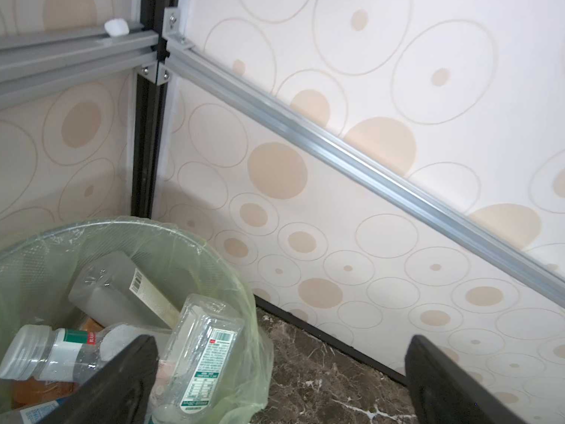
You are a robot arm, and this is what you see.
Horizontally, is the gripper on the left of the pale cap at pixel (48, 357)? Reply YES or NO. NO.
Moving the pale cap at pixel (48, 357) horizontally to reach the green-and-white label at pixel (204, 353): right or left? Right.
